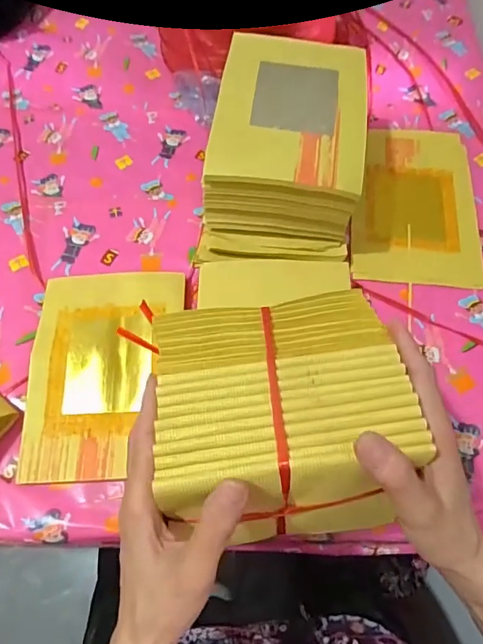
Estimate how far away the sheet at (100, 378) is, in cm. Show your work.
Edge pixels: (114, 273), (89, 482)
Real size ≈ 22.6 cm
Apparent size = √((114 - 89)² + (482 - 273)²) = 210 px
Focal length ≈ 460 px
Depth = focal length · real size / apparent size = 460 · 22.6 / 210 = 49.5 cm
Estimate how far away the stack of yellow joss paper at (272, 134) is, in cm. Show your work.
Edge pixels: (279, 36), (279, 259)
Real size ≈ 26.8 cm
Apparent size = 259 - 36 = 223 px
Depth = focal length · real size / apparent size = 460 · 26.8 / 223 = 55.3 cm
